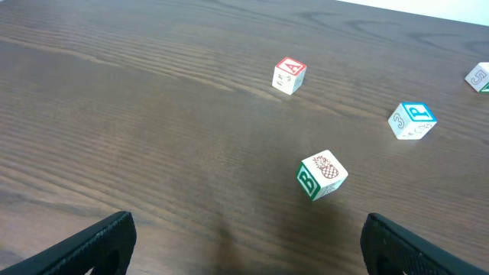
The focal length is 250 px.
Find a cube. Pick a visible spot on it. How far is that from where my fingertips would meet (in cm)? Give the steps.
Where the fingertips would meet: at (244, 225), depth ≈ 9.5 cm
Cube: at (322, 176), depth ≈ 21.0 cm
Ahead = object depth − fingertip depth = 21.0 − 9.5 = 11.5 cm
Right of the fingertips ≈ 6.5 cm
Down from the fingertips ≈ -0.2 cm
Straight-line distance = √(ahead² + right² + down²) = √(11.5² + 6.5² + (-0.2)²) = 13.2 cm
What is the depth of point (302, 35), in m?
0.414
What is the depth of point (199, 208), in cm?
21.7
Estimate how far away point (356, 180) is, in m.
0.244
